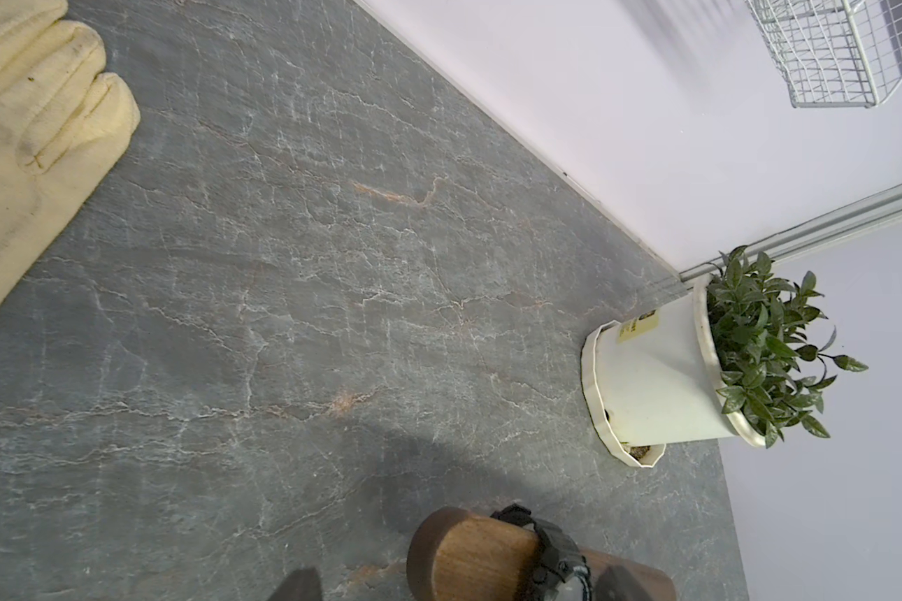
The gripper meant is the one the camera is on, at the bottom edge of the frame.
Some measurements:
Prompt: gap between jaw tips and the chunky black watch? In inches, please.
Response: about 7.5 inches

